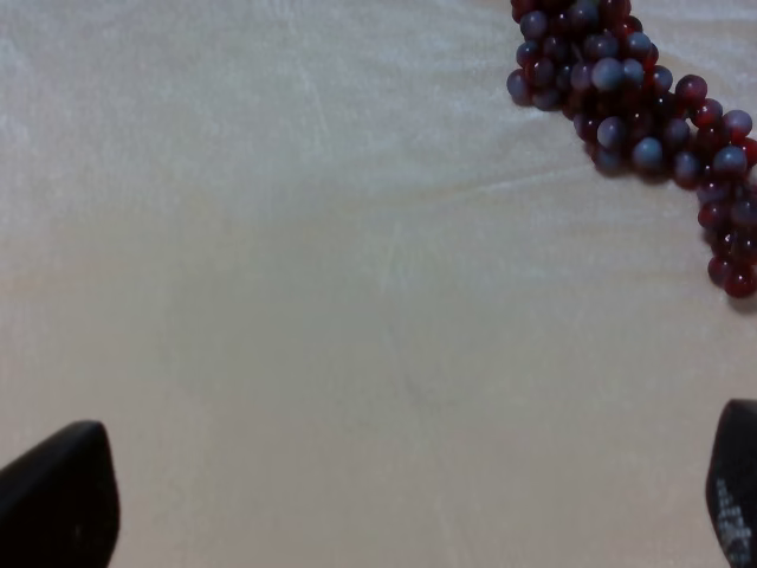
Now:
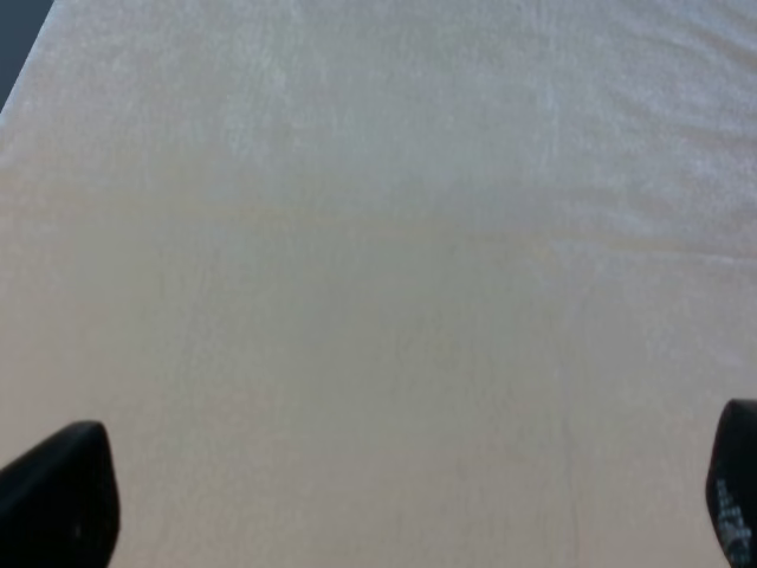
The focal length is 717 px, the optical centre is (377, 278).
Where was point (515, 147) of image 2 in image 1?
[286, 136]
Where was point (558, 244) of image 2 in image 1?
[354, 216]
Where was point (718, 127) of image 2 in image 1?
[464, 66]
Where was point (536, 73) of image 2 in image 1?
[285, 60]
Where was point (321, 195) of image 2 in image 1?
[102, 240]
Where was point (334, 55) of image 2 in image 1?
[73, 93]
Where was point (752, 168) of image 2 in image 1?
[504, 95]
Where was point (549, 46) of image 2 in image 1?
[290, 30]
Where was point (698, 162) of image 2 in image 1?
[456, 103]
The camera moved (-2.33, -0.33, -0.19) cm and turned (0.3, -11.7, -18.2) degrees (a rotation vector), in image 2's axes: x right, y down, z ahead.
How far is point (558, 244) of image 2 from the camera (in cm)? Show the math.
Match in image 1: (354, 216)
Lens distortion: small
With the camera's turn undone = (354, 216) rotated by (-0.3, 11.7, 18.2) degrees = (520, 238)
Parallax in x = 520 - 558 = -38 px
Pixels from centre = 520 - 377 = 143 px
Depth = (focal length * move right - pixels from centre * move ahead) / parallax = (717 * (-2.33) - 143 * (-0.19)) / (-38) = (-1670.61 - (-27.17)) / (-38) = -1643.44 / (-38) = 43.2 cm
